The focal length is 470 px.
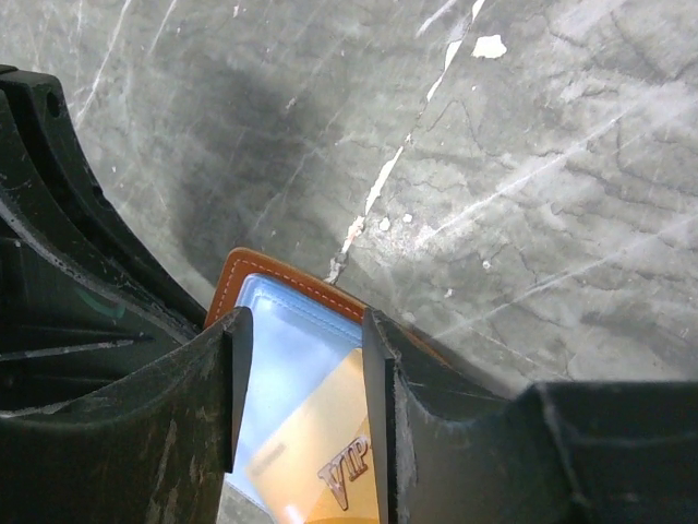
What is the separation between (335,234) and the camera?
17.1cm

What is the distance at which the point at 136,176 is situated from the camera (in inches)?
9.52

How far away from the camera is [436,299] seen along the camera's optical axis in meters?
0.152

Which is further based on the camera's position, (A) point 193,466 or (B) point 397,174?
(B) point 397,174

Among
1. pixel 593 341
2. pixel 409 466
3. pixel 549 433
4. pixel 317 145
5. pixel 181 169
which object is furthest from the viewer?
pixel 181 169

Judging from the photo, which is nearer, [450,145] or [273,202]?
[450,145]

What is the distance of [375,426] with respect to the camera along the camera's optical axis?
11.1 centimetres

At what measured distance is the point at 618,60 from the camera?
11.4cm

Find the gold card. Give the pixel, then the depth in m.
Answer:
[317, 442], 0.166 m

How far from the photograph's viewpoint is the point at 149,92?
0.734 feet

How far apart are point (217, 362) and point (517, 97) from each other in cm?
10.2

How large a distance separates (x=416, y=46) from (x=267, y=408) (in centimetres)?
13.3

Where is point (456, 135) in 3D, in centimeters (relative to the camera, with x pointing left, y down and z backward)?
(-3.1, -3.7, -14.0)

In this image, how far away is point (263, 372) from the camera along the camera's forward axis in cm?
16.9

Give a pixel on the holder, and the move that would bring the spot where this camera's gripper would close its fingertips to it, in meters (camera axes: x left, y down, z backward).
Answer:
(260, 269), offset (0.017, -0.016, -0.010)

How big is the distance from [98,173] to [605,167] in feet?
0.835

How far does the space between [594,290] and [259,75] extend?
0.138m

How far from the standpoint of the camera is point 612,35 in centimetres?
11.4

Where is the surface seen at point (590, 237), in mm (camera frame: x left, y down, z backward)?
(-62, -6, -124)
